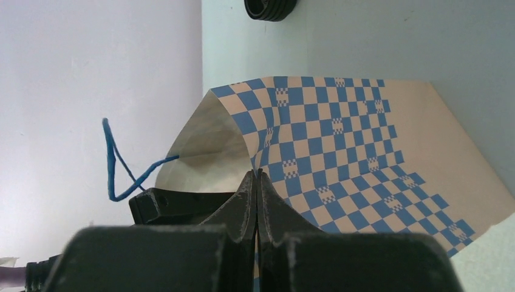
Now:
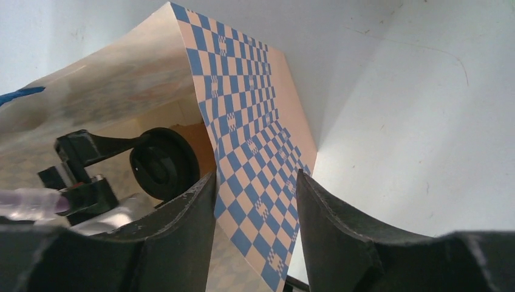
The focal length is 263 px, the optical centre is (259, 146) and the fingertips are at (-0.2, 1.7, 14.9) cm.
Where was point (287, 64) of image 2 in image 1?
[437, 94]
